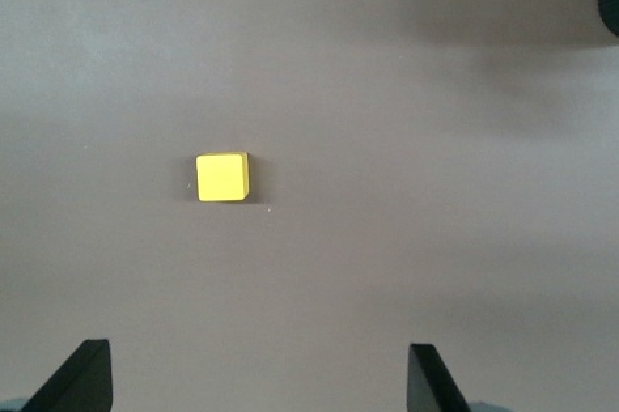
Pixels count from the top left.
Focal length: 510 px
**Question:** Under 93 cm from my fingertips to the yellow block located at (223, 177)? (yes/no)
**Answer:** yes

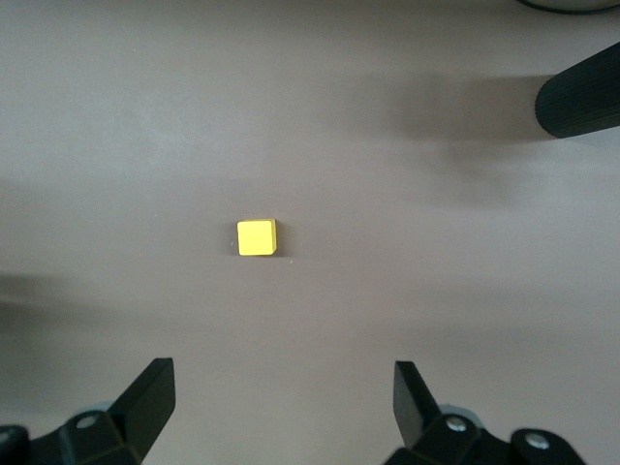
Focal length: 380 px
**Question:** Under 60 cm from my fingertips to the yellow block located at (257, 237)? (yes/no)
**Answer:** yes

